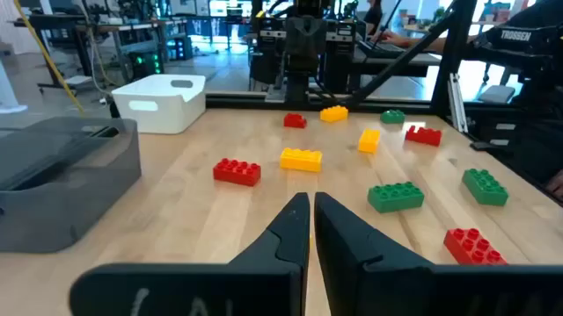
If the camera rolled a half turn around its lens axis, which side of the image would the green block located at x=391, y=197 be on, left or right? Left.
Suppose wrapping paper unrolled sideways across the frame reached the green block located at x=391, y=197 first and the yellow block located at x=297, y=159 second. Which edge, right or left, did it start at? Right.
